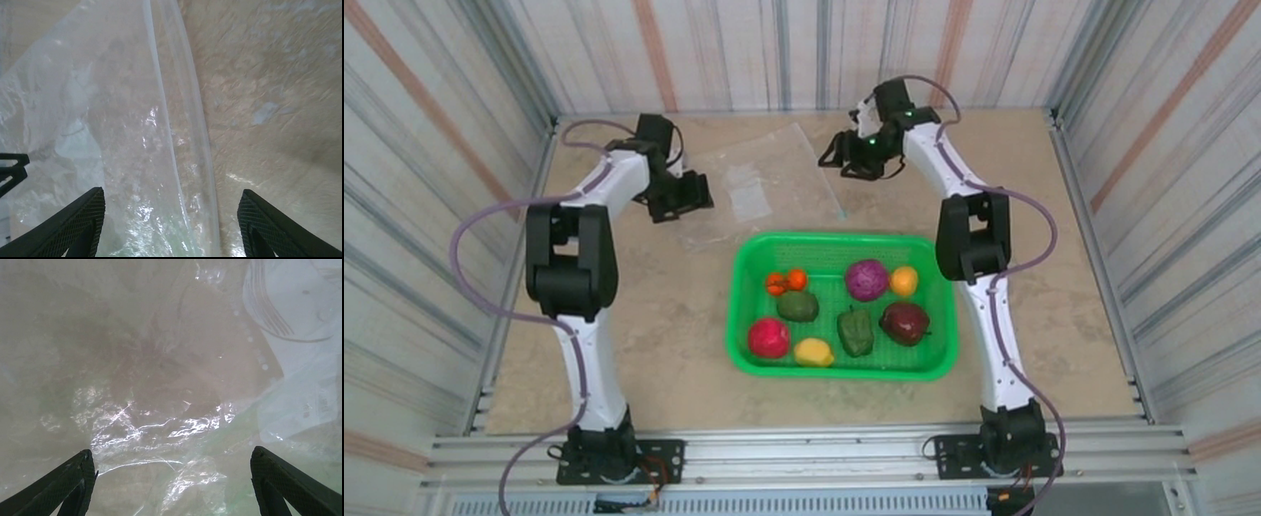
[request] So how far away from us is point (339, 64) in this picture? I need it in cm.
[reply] The depth is 9.2cm.
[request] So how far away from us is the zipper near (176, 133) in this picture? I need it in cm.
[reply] The depth is 15.8cm.
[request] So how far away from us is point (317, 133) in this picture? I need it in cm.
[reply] The depth is 10.0cm.
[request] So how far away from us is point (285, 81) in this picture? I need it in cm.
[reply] The depth is 10.7cm.
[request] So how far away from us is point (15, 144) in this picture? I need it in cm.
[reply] The depth is 49.0cm.
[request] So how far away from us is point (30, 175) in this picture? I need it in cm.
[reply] The depth is 43.0cm.
